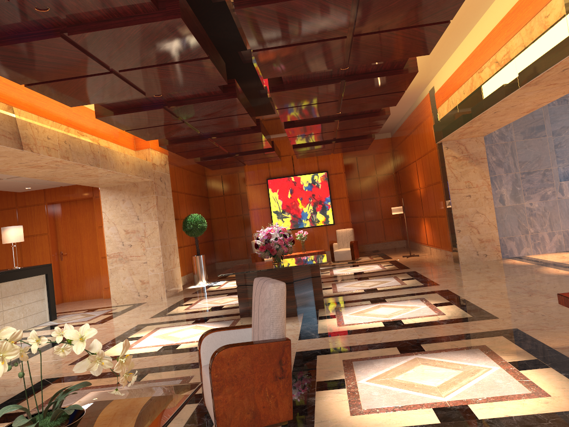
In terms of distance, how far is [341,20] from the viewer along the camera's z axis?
4.87 meters

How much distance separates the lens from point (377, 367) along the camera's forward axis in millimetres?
4367

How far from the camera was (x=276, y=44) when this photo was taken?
5301 millimetres

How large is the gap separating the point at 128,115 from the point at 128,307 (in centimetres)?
488

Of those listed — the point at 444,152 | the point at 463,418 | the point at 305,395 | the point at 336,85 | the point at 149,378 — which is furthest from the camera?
the point at 444,152

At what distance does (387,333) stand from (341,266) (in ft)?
26.4

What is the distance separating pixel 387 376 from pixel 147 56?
3897 millimetres

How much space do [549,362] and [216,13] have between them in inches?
210

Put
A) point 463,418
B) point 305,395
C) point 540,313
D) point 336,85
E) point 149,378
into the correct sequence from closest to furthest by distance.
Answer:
point 463,418
point 305,395
point 149,378
point 540,313
point 336,85

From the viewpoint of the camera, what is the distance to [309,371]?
4484 mm

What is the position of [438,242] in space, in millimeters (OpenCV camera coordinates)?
(3886, 1222, 12453)

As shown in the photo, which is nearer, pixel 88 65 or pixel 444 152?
pixel 88 65

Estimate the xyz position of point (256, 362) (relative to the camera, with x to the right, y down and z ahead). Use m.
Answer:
(-0.18, 1.13, 3.30)

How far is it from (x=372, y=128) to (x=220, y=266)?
9195 mm

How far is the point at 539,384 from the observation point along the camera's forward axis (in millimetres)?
3518

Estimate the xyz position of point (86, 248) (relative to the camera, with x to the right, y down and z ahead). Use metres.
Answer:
(-5.32, 1.48, 13.21)

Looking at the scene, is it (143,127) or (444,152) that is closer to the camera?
(143,127)

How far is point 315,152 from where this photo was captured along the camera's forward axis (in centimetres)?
1409

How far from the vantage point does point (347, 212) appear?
1575 cm

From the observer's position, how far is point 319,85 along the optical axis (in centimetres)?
716

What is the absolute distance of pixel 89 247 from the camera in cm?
1321

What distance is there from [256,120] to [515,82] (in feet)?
16.8

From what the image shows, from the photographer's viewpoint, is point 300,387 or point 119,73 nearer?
point 300,387
